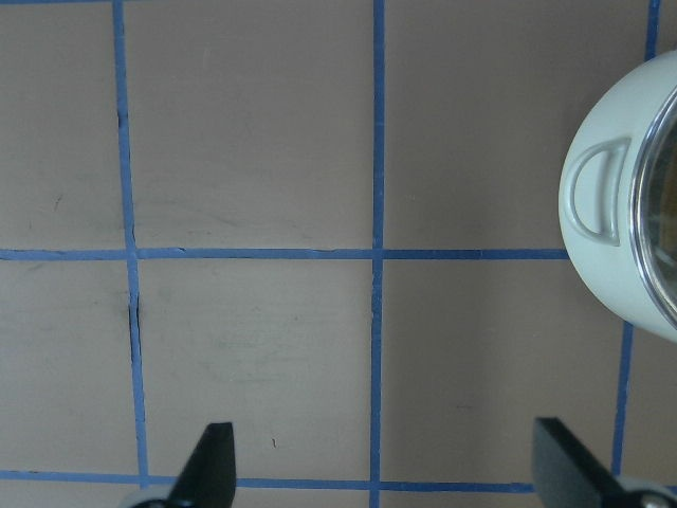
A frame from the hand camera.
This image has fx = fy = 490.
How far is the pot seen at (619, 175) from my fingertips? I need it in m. 0.265 metres
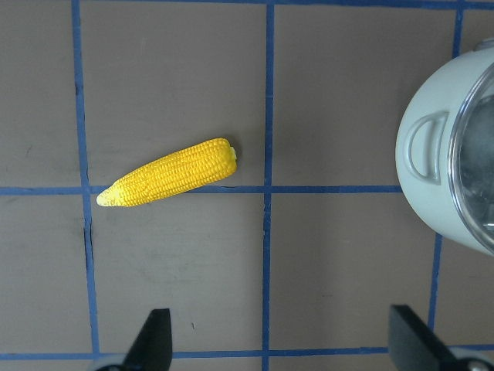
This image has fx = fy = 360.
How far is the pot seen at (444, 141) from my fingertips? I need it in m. 0.274 metres
